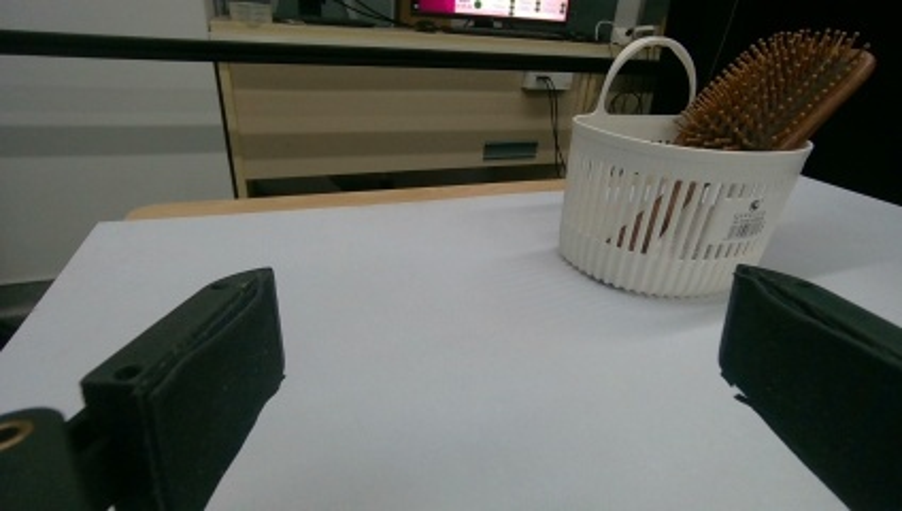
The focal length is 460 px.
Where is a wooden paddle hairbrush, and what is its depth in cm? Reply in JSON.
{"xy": [760, 111], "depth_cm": 31.5}
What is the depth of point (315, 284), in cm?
29.8
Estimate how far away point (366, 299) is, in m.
0.286
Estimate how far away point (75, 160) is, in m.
1.147
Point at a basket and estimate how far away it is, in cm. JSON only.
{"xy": [675, 207], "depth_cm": 27.6}
